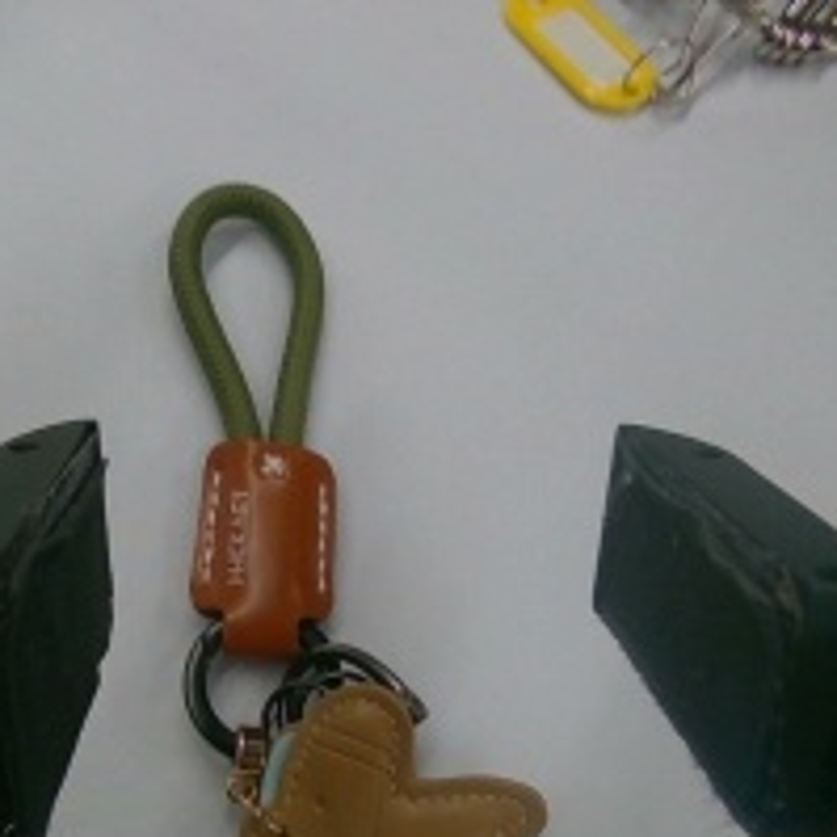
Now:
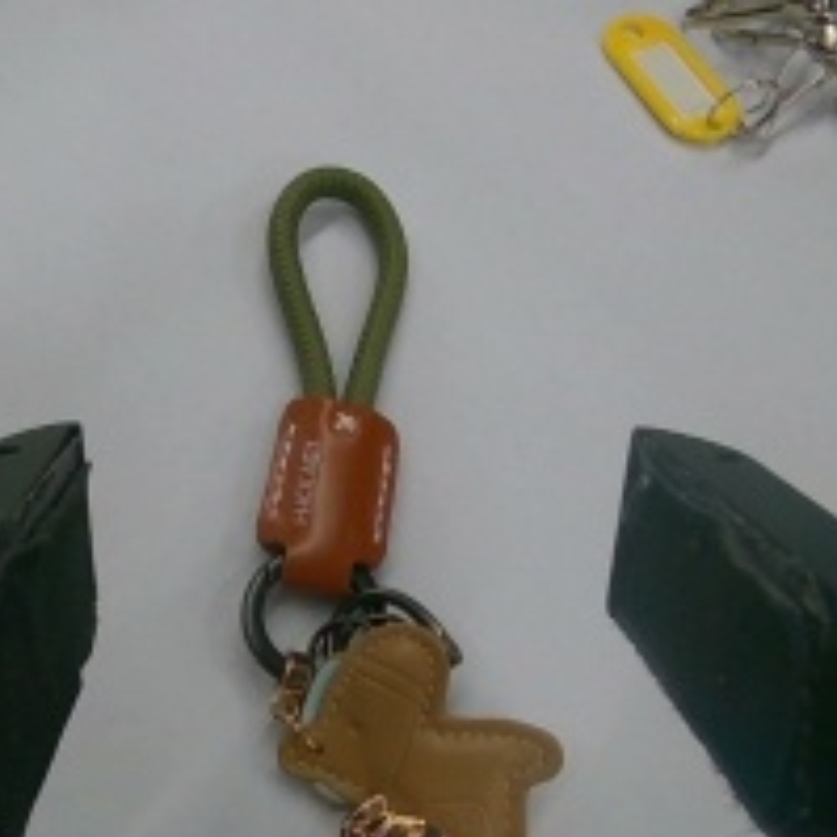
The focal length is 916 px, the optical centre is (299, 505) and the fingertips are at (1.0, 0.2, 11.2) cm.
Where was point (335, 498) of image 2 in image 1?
[271, 551]
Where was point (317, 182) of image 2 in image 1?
[217, 203]
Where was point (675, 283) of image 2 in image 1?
[610, 266]
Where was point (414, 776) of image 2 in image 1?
out of view
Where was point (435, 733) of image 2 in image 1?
[407, 800]
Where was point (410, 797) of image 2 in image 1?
out of view
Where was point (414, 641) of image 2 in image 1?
[372, 703]
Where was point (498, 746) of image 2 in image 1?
[476, 807]
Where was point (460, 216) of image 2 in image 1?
[375, 220]
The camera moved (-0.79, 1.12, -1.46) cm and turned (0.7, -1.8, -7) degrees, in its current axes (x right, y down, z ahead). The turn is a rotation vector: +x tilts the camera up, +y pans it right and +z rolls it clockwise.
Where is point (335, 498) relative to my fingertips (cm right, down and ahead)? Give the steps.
Match in image 1: (271, 551)
Lens distortion: small
Corrected for the turn = (271, 551) rotated by (-0.7, 1.8, 7) degrees = (294, 560)
Parallax in y = 560 - 498 = 62 px
Pixels from centre = 560 - 505 = 55 px
Depth = (focal length * move down - pixels from centre * move ahead) / parallax = (916 * 1.12 - 55 * (-1.46)) / 62 = (1025.92 - (-80.3)) / 62 = 1106.22 / 62 = 17.8 cm
Right of the camera = (x - centre x) * depth / focal length = (335 - 299) * 17.8 / 916 = 0.7 cm
Down from the camera = (y - centre y) * depth / focal length = (498 - 505) * 17.8 / 916 = -0.1 cm
From the fingertips = (right, down, depth) - fingertips = (0.7, -0.1, 17.8) - (1.0, 0.2, 11.2) = (-0.3, -0.3, 6.6) cm
Would closing now pinch that exact spot? no
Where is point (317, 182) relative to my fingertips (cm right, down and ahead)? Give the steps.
Match in image 1: (217, 203)
Lens distortion: small
Corrected for the turn = (217, 203) rotated by (-0.7, 1.8, 7) degrees = (283, 210)
Parallax in x = 283 - 317 = -34 px
Pixels from centre = 283 - 299 = -16 px
Depth = (focal length * move right - pixels from centre * move ahead) / parallax = (916 * (-0.79) - (-16) * (-1.46)) / (-34) = (-723.64 - 23.36) / (-34) = -747 / (-34) = 22.0 cm
Right of the camera = (x - centre x) * depth / focal length = (317 - 299) * 22.0 / 916 = 0.4 cm
Down from the camera = (y - centre y) * depth / focal length = (182 - 505) * 22.0 / 916 = -7.8 cm
From the fingertips = (right, down, depth) - fingertips = (0.4, -7.8, 22.0) - (1.0, 0.2, 11.2) = (-0.6, -8.0, 10.8) cm
Would closing now pinch that exact spot? no
